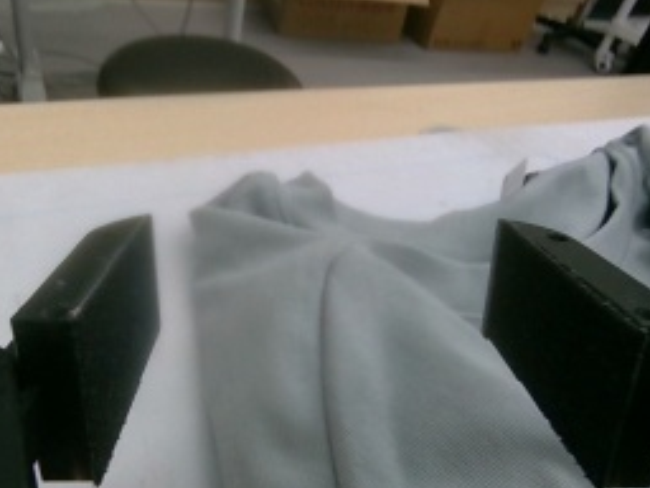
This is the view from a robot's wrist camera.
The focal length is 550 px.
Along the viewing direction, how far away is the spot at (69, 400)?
67 millimeters
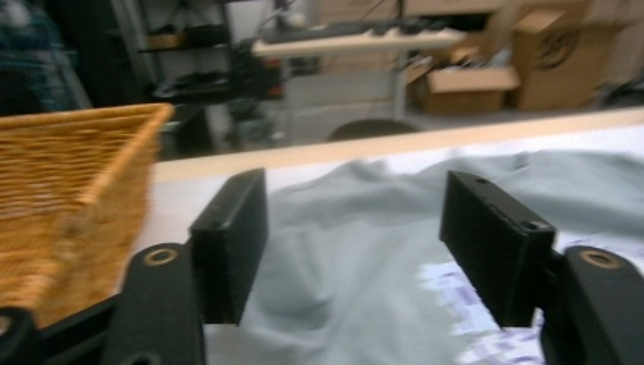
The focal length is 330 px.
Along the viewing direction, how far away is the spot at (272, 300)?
205 millimeters
